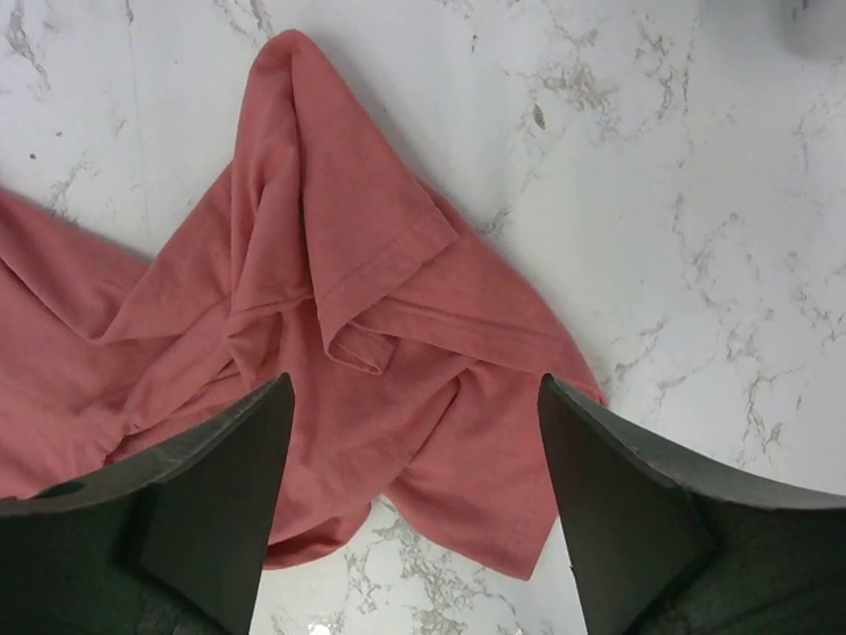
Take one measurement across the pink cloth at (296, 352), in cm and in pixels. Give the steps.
True size ~ 29.7 cm
Edge pixels: (287, 565), (311, 43)
Apparent size = sqrt((311 - 287)**2 + (565 - 43)**2) = 523 px
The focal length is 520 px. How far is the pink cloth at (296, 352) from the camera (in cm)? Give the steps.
Depth = focal length * true size / apparent size = 520 * 29.7 / 523 = 29.5 cm
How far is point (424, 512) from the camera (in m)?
0.306
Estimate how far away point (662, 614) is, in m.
0.076
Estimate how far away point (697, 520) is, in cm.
6.5
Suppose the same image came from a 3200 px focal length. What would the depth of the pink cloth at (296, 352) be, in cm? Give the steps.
Depth = focal length * true size / apparent size = 3200 * 29.7 / 523 = 181.7 cm
